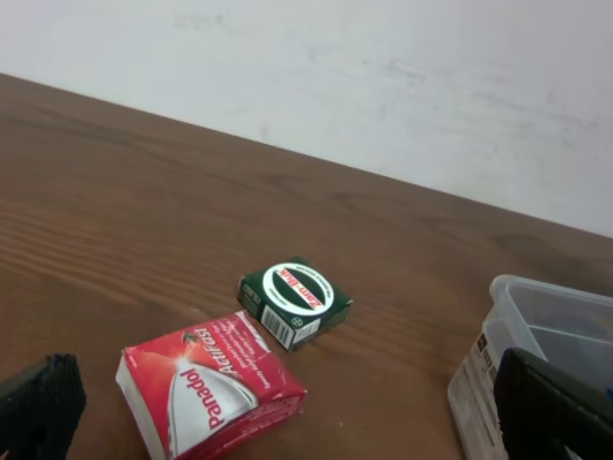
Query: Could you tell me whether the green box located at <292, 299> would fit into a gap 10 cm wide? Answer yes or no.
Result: Yes
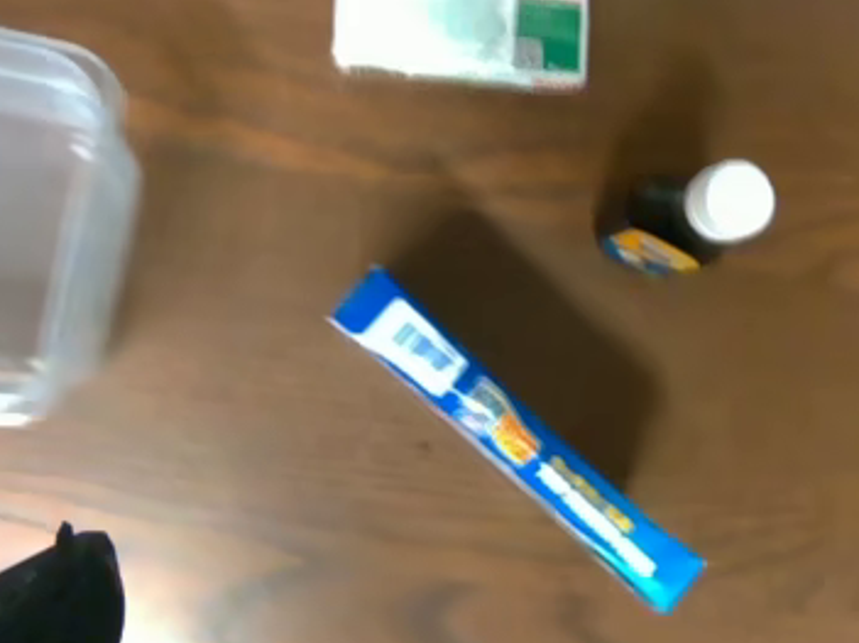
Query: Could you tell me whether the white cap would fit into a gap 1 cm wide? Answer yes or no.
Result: No
